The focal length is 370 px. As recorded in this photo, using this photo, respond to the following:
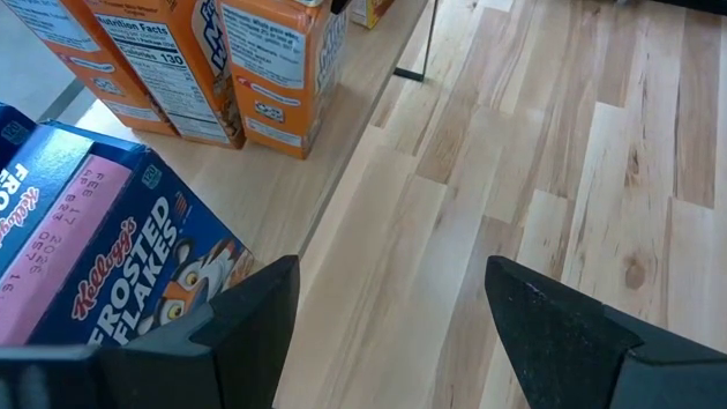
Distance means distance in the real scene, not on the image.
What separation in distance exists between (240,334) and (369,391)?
0.976 ft

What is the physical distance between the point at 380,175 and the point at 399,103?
0.335 ft

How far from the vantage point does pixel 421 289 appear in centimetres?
36.3

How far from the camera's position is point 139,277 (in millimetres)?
128

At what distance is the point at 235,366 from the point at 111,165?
0.080m

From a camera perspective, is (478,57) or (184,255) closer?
(184,255)

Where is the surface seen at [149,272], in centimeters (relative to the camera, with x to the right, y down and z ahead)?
(-7.7, 2.4, 13.3)

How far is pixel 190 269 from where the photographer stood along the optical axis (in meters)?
0.158

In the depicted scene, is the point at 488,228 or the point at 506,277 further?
the point at 488,228

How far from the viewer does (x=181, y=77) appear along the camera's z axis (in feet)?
0.637

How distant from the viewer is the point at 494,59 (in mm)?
482

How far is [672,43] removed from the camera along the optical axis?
19.08 inches

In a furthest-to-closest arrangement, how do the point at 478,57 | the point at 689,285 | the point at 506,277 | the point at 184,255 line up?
the point at 478,57 > the point at 689,285 > the point at 184,255 > the point at 506,277

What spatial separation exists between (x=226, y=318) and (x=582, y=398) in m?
0.066

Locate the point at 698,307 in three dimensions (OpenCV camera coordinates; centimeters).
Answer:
(31.6, 9.7, 34.7)

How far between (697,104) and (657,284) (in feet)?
0.800

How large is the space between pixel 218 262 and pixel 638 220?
41.2 cm

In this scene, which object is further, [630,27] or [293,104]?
[630,27]

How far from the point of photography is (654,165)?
41.1 centimetres

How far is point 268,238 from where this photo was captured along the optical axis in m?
0.231

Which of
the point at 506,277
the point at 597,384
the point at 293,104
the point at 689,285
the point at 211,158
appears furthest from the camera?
the point at 689,285

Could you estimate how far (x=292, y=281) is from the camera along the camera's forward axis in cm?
9.5

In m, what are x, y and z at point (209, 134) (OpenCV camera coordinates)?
(-0.101, -0.046, 0.245)
